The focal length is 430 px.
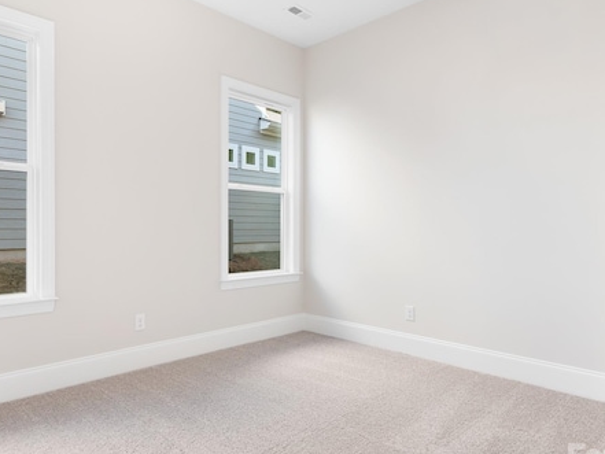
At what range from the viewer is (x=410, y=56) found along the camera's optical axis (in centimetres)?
373

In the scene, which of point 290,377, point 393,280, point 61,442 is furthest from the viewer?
point 393,280

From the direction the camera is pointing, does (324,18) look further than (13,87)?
Yes

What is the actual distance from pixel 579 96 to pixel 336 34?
2.19 m

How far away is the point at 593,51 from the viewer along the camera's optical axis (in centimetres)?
286

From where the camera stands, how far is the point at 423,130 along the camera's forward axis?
3.66m

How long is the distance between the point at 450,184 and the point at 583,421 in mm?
1767

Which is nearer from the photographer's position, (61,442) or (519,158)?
(61,442)

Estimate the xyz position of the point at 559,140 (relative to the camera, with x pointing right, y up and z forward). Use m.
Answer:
(1.67, 0.57, 2.99)

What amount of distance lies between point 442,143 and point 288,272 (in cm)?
190

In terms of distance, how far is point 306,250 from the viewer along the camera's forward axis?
452 cm

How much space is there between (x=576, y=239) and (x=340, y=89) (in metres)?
2.36

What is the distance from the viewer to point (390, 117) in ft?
12.7

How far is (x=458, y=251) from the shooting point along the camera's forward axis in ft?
11.4

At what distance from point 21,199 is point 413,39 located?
3.23 meters

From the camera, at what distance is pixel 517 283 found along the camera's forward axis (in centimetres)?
317

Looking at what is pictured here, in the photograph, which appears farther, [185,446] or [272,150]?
[272,150]

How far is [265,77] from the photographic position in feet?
13.6

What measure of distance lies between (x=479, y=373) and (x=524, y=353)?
35 centimetres

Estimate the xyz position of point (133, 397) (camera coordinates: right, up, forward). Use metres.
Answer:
(-1.06, -1.07, 2.65)

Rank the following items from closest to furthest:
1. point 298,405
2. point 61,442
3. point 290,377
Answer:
point 61,442 → point 298,405 → point 290,377

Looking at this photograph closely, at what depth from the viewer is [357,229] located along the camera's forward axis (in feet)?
13.4

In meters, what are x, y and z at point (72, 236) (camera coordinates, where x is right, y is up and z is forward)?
(-1.56, -0.06, 2.81)
